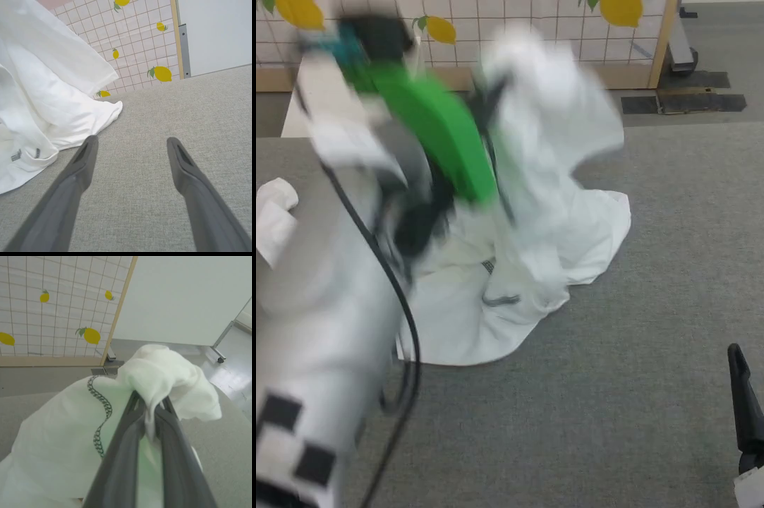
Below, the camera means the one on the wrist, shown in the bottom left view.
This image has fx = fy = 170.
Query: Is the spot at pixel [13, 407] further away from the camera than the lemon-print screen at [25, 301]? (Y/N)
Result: N
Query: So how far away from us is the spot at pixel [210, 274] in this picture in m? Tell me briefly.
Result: Looks like 0.966 m.
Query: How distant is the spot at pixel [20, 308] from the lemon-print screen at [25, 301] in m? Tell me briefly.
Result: Approximately 0.031 m.
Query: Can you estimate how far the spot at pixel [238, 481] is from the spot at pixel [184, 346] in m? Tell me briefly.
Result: Roughly 1.360 m in a straight line.
